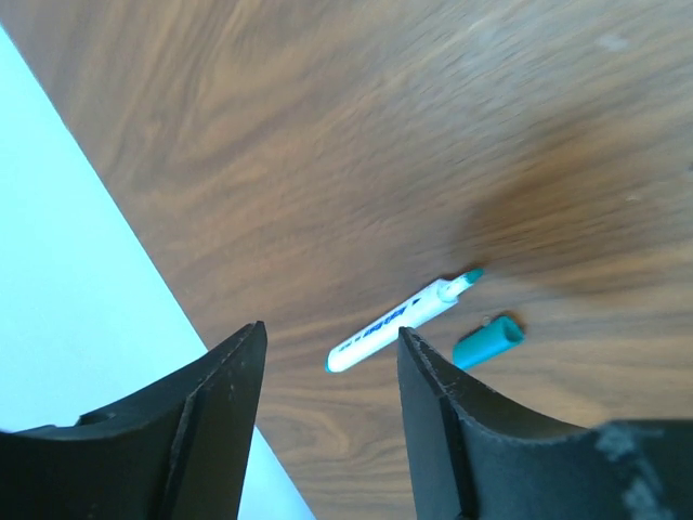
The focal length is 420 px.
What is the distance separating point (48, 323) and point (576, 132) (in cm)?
32.2

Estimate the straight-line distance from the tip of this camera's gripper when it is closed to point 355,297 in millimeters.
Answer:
67

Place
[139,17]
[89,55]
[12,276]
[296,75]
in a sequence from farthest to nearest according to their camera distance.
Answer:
[12,276] > [89,55] > [139,17] > [296,75]

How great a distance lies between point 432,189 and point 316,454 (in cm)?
22.8

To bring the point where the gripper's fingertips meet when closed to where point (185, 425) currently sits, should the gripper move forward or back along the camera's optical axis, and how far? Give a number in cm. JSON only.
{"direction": "back", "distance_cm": 7.4}

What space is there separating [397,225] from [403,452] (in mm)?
146

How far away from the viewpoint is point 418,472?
10.1cm

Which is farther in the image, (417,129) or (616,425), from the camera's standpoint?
(417,129)

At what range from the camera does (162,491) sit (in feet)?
0.216

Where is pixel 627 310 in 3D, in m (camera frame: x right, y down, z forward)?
(0.096, 0.016, 0.146)

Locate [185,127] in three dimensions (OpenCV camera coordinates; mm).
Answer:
(-90, -73, 226)

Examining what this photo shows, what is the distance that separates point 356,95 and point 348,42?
0.019 metres

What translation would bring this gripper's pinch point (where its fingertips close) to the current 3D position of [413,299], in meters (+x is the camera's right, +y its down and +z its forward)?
(0.035, -0.008, 0.041)

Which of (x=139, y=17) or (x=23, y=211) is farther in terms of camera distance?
(x=23, y=211)

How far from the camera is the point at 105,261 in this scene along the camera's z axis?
312 millimetres

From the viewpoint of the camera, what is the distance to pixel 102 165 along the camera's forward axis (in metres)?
0.288

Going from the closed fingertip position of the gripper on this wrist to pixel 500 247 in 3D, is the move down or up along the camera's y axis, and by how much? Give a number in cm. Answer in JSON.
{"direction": "up", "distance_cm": 3.1}

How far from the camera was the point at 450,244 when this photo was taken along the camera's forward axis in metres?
0.172

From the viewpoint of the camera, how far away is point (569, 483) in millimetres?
40

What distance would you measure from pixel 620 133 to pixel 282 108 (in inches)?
5.16

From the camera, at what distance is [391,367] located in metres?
0.223

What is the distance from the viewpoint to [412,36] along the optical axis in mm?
144

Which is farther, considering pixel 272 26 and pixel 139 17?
pixel 139 17

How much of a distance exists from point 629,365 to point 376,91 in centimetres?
13.9

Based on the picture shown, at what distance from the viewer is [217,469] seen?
93mm

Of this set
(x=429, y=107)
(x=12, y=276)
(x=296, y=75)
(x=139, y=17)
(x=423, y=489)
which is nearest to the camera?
(x=423, y=489)

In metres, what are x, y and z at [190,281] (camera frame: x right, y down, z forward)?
(-0.114, 0.012, 0.293)
